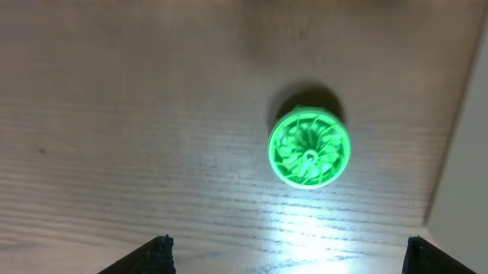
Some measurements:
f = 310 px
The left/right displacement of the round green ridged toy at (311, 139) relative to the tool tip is 1.7 centimetres to the right.
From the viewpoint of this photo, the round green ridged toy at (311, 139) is 19.3 centimetres away.
